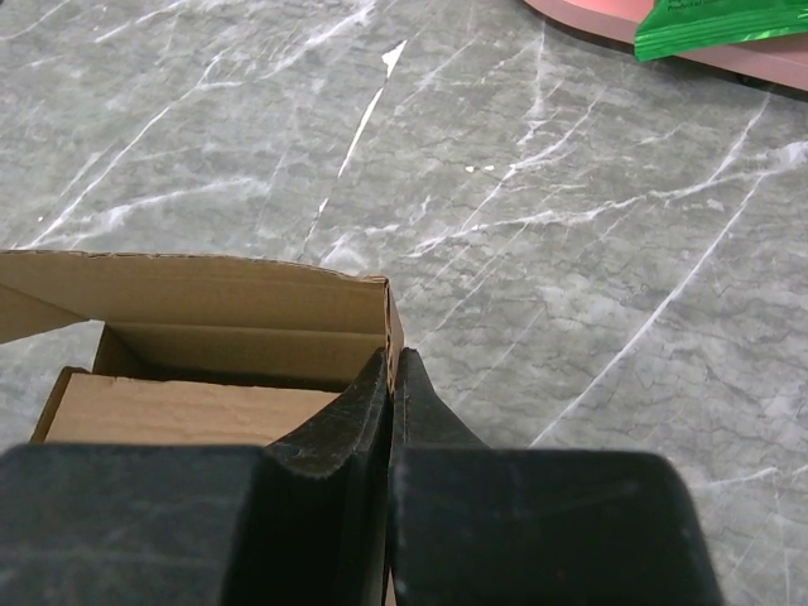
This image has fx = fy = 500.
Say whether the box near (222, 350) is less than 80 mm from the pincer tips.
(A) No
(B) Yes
(B) Yes
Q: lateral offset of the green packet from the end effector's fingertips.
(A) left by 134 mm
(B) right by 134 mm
(B) right by 134 mm
